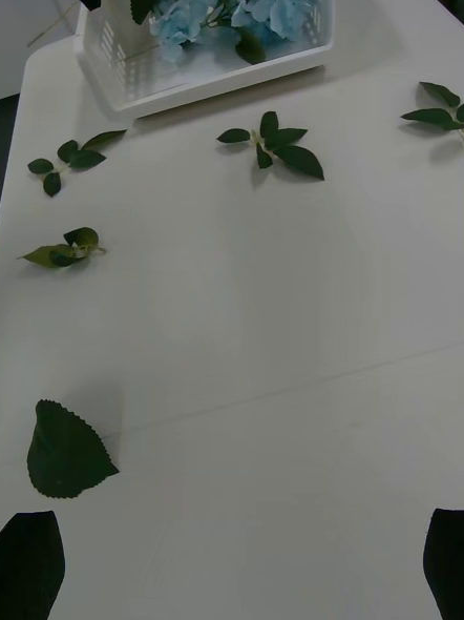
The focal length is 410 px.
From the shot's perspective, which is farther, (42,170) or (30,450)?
(42,170)

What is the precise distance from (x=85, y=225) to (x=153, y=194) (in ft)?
0.329

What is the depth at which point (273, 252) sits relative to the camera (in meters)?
0.456

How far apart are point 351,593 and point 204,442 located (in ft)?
0.520

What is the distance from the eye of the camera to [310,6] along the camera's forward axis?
0.596m

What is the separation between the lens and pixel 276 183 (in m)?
0.512

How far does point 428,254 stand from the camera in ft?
1.345

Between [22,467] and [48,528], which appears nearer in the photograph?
[48,528]

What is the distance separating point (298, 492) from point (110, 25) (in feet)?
2.540

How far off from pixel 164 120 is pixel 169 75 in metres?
0.109

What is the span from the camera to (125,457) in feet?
1.228

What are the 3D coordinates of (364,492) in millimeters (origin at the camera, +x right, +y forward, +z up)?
(103, 315, -141)

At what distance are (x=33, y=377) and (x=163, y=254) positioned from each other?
0.199 meters

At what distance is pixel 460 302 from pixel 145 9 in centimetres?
62.7

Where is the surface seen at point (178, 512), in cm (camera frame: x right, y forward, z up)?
(-4.4, 33.9, -16.9)

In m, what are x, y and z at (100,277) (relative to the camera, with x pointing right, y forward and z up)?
(-0.158, 0.498, 0.038)

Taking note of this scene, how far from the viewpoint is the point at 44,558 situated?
0.086 meters

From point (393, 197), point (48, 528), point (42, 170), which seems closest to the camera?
point (48, 528)

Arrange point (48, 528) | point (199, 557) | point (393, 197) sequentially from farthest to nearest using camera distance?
1. point (393, 197)
2. point (199, 557)
3. point (48, 528)

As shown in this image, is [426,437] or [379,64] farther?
[379,64]

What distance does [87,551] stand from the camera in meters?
0.340

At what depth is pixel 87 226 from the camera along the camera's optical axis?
552 mm

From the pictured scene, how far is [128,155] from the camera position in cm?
61.3
